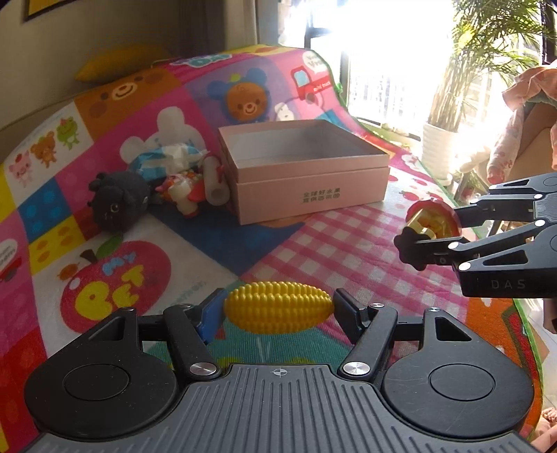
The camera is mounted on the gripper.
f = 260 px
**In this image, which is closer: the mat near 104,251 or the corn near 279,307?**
corn

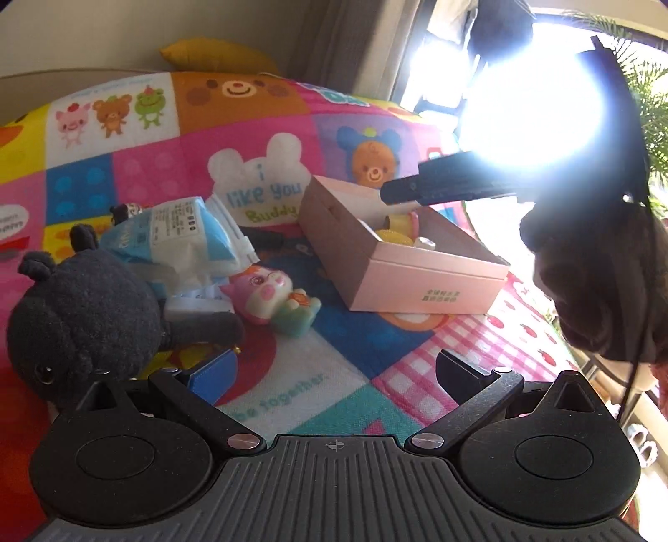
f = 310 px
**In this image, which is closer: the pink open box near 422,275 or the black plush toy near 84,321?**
black plush toy

